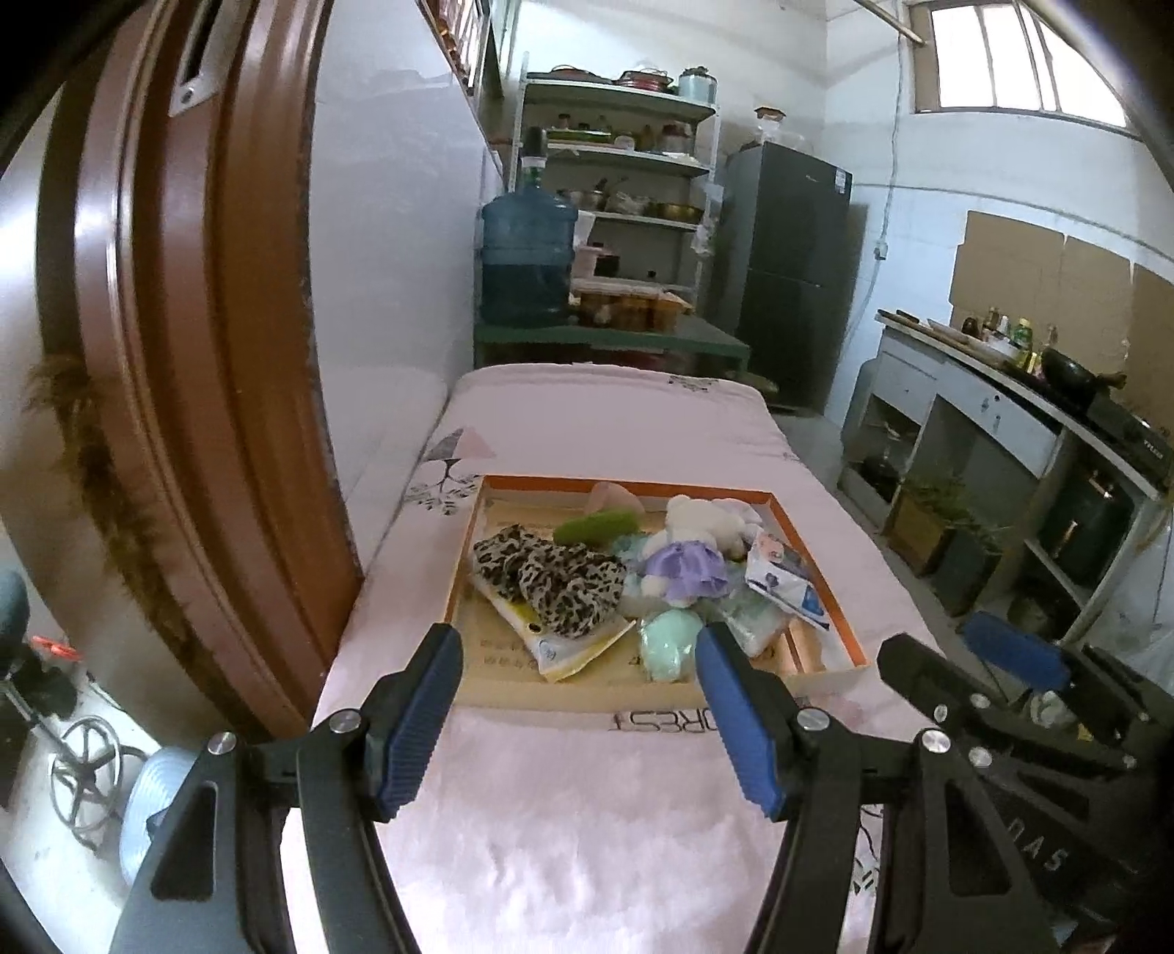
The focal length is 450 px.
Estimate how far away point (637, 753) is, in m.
0.245
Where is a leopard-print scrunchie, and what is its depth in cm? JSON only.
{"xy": [547, 573], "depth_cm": 31.2}
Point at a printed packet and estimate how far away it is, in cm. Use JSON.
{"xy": [786, 580], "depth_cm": 30.6}
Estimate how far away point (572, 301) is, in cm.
123.7
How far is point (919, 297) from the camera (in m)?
1.535
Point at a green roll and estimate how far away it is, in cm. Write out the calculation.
Location: (596, 527)
Endpoints: (553, 538), (640, 525)
Apparent span = √((640 - 553)² + (538 - 525)²) = 88 px
True span ≈ 7.0 cm
Distance from the camera = focal length × true span / apparent span = 450 × 7.0 / 88 = 35.8 cm
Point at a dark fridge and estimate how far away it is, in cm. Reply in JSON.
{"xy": [797, 272], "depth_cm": 193.3}
